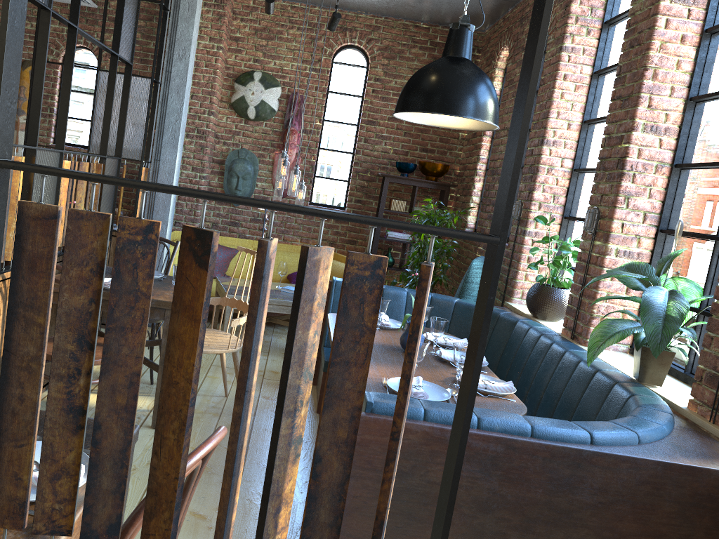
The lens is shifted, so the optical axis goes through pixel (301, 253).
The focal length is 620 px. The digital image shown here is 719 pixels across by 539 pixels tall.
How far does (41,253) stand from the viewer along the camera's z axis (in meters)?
0.89

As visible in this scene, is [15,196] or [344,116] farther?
[344,116]

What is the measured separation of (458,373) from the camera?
2.77 m

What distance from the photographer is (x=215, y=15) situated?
20.4 ft

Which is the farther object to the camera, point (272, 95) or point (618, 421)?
point (272, 95)

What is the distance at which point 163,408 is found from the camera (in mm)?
929

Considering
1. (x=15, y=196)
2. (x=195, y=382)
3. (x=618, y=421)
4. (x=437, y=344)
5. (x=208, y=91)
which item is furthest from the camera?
(x=208, y=91)

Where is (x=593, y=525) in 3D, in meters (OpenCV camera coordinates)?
(0.92, 0.85, 1.93)

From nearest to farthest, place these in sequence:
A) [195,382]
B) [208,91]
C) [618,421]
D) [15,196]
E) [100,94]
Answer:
[195,382] → [618,421] → [15,196] → [100,94] → [208,91]

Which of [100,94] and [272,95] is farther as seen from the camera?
[272,95]

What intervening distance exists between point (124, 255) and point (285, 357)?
0.27 m

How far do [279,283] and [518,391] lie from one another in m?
2.64

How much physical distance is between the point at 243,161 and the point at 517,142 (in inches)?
234

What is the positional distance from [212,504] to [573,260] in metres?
2.74

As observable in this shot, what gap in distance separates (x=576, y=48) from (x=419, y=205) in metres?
2.69

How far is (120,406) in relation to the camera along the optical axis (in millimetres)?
919

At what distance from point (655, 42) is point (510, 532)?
2.57 m

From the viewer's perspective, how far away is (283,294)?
17.0ft

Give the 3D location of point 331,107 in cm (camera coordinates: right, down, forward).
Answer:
(33, -161, 680)

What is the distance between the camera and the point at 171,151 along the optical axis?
5.25m

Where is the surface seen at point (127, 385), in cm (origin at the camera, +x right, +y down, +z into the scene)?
(-26, 20, 92)

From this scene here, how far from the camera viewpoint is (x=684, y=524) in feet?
6.33

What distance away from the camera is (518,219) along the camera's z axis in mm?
4604
